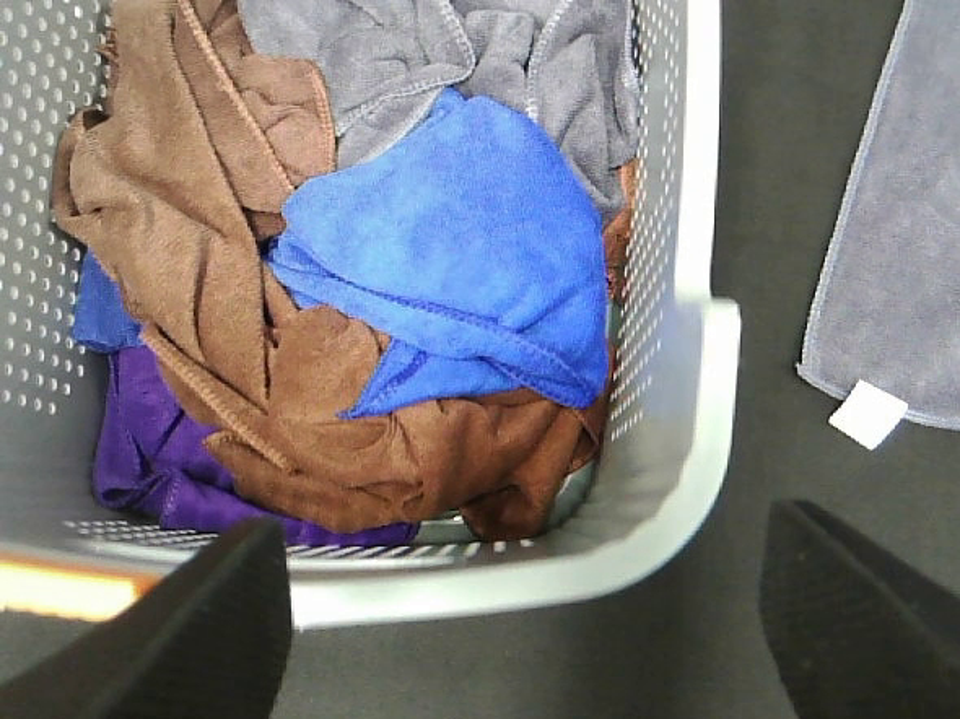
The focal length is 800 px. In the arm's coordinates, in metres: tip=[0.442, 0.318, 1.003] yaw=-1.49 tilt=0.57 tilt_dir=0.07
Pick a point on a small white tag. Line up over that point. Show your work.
Small white tag: pixel (869, 413)
Going straight down, the gripper lands at: (504, 545)
Error right in the image ≈ 0.184 m
Error up in the image ≈ 0.061 m
Image right, in the arm's axes = (cos(yaw), sin(yaw)) = (cos(-1.49), sin(-1.49)) = (0.081, -0.997)
Image up, in the arm's axes = (-sin(yaw), cos(yaw)) = (0.997, 0.081)
Move = error right * image right + error up * image up = 0.184 * (0.081, -0.997) + 0.061 * (0.997, 0.081) = (0.076, -0.179) m
New position = tip + move = (0.442, 0.318) + (0.076, -0.179) = (0.518, 0.139) m
Distance to move = sqrt(0.076^2 + (-0.179)^2) = 0.194 m
Lined up before moving (within 0.02 m)? 0.194 >= 0.02, so no
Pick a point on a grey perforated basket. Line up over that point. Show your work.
Grey perforated basket: pixel (663, 462)
Going straight down, the gripper lands at: (504, 545)
Error right in the image ≈ 0.045 m
Error up in the image ≈ 0.023 m
Image right, in the arm's axes = (cos(yaw), sin(yaw)) = (cos(-1.49), sin(-1.49)) = (0.081, -0.997)
Image up, in the arm's axes = (-sin(yaw), cos(yaw)) = (0.997, 0.081)
Move = error right * image right + error up * image up = 0.045 * (0.081, -0.997) + 0.023 * (0.997, 0.081) = (0.027, -0.043) m
New position = tip + move = (0.442, 0.318) + (0.027, -0.043) = (0.469, 0.275) m
Distance to move = sqrt(0.027^2 + (-0.043)^2) = 0.051 m
Lined up before moving (within 0.02 m)? 0.051 >= 0.02, so no
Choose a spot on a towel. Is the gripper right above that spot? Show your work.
Towel: pixel (928, 313)
Going straight down, the gripper lands at: (504, 545)
Error right in the image ≈ 0.219 m
Error up in the image ≈ 0.115 m
Image right, in the arm's axes = (cos(yaw), sin(yaw)) = (cos(-1.49), sin(-1.49)) = (0.081, -0.997)
Image up, in the arm's axes = (-sin(yaw), cos(yaw)) = (0.997, 0.081)
Move = error right * image right + error up * image up = 0.219 * (0.081, -0.997) + 0.115 * (0.997, 0.081) = (0.132, -0.209) m
New position = tip + move = (0.442, 0.318) + (0.132, -0.209) = (0.574, 0.109) m
Distance to move = sqrt(0.132^2 + (-0.209)^2) = 0.247 m
Lined up (within 0.02 m)? 0.247 >= 0.02, so no
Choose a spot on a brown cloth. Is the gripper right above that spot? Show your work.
Brown cloth: pixel (218, 126)
Going straight down, the gripper lands at: (504, 545)
Error right in the image ≈ -0.128 m
Error up in the image ≈ 0.176 m
Image right, in the arm's axes = (cos(yaw), sin(yaw)) = (cos(-1.49), sin(-1.49)) = (0.081, -0.997)
Image up, in the arm's axes = (-sin(yaw), cos(yaw)) = (0.997, 0.081)
Move = error right * image right + error up * image up = -0.128 * (0.081, -0.997) + 0.176 * (0.997, 0.081) = (0.165, 0.142) m
New position = tip + move = (0.442, 0.318) + (0.165, 0.142) = (0.607, 0.460) m
Distance to move = sqrt(0.165^2 + 0.142^2) = 0.218 m
Lined up (within 0.02 m)? 0.218 >= 0.02, so no
